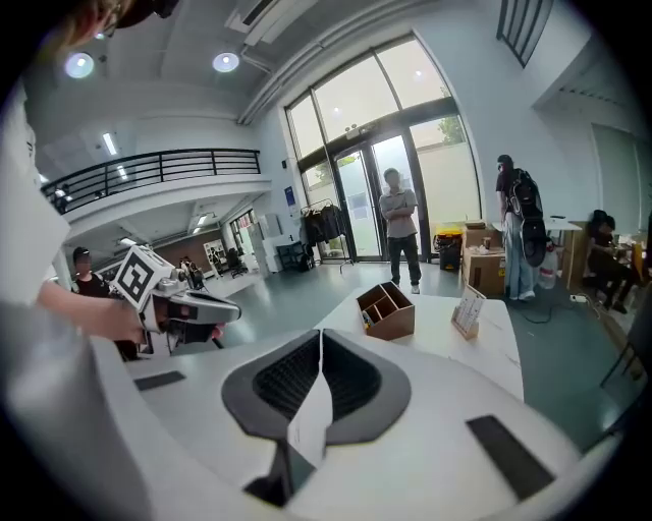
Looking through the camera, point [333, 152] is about 2.95 m away.
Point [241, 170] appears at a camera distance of 3.71 m.
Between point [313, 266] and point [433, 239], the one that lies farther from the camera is point [313, 266].
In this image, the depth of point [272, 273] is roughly 4.62 m.
